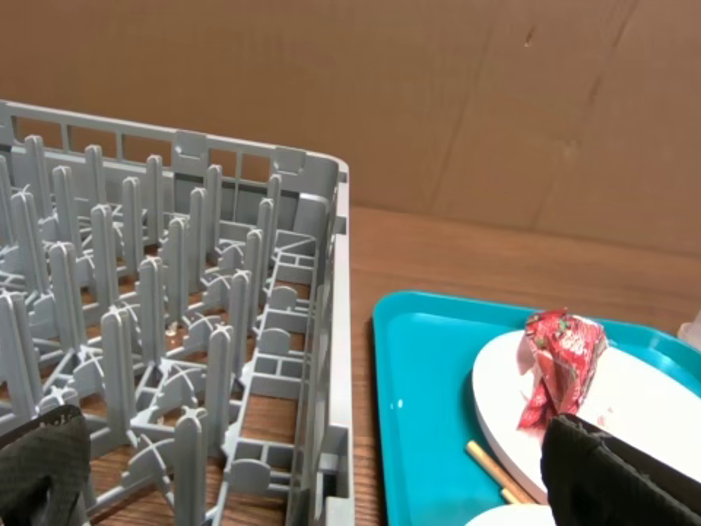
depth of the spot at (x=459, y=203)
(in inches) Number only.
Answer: 24.6
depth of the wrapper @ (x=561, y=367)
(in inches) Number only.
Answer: 13.3
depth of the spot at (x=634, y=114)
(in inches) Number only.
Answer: 22.7
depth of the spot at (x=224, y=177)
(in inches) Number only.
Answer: 18.0
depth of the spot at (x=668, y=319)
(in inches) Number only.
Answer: 20.4
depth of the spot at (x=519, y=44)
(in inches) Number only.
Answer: 20.8
